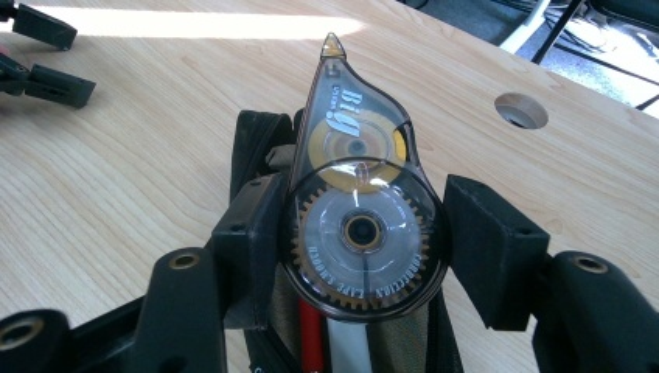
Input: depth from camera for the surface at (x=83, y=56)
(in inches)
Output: About 12.3 in from the camera.
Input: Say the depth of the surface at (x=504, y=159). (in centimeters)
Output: Depth: 28.0 cm.
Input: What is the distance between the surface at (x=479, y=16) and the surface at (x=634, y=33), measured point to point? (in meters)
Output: 0.742 m
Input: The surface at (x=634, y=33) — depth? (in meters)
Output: I'd estimate 1.607 m.
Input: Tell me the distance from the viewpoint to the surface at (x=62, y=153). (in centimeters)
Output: Maybe 24.9 cm.
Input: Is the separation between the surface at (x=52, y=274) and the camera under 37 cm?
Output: Yes
